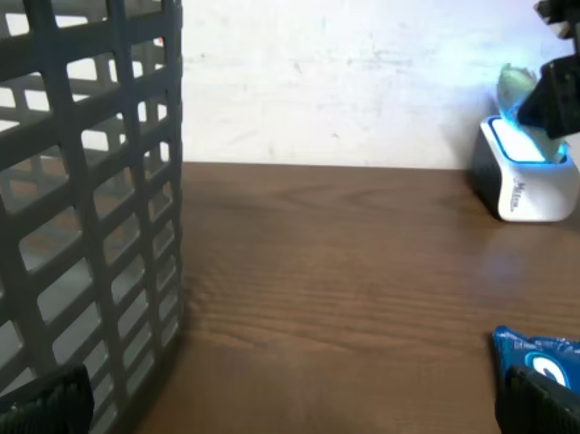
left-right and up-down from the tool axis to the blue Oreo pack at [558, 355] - right by 18.0 cm and down by 12.5 cm
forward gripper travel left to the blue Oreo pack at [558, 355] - 15.0 cm
